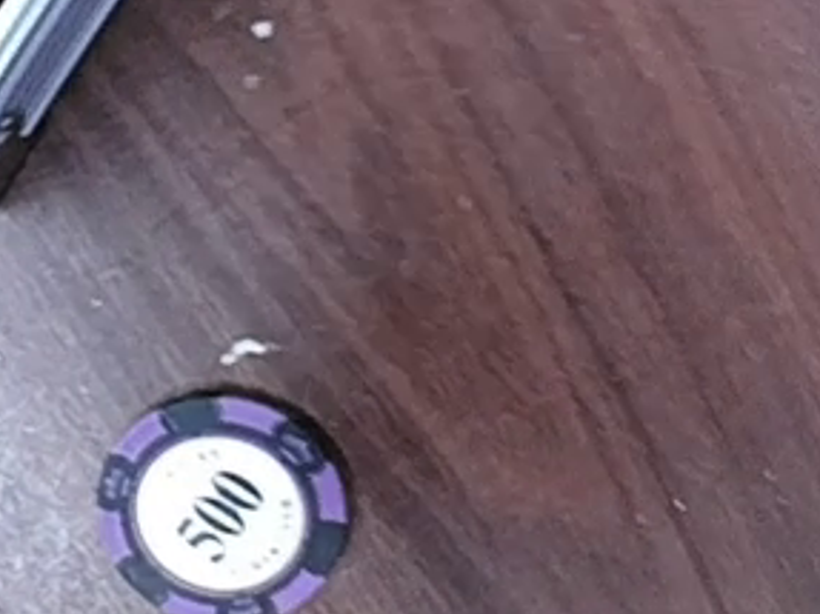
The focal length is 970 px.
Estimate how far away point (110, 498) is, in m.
0.150
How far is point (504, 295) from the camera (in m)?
0.144
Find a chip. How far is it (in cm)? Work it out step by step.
Pixel: (227, 501)
Edges: (103, 530), (345, 490)
Span in pixels = √((345 - 103)² + (530 - 490)²) = 245 px
Real span ≈ 3.9 cm
Depth = focal length × real span / span in pixels = 970 × 3.9 / 245 = 15.4 cm
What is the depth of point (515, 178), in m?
0.142
